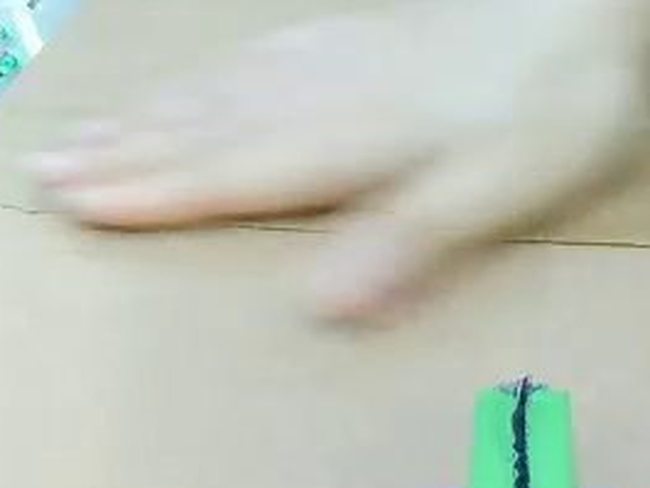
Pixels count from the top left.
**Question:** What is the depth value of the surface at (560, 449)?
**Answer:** Around 122 mm.

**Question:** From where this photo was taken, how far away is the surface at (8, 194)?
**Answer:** Around 244 mm.

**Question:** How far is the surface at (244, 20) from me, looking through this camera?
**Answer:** Around 306 mm.

